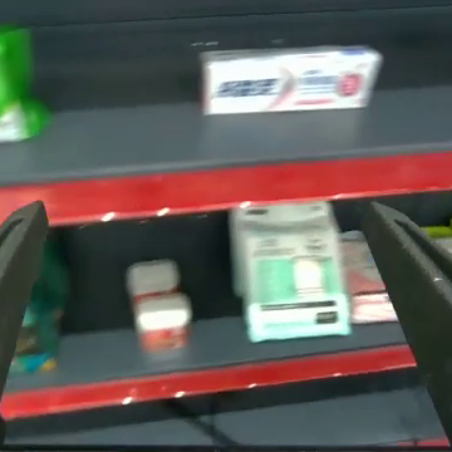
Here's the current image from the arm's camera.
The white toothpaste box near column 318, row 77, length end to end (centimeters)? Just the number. 19.1
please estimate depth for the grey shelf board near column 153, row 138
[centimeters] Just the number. 44.9
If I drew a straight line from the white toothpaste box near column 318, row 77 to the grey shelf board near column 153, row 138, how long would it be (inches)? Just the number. 7.8
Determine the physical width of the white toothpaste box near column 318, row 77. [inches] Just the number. 2.6
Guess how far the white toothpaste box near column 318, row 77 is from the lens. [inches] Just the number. 18.0
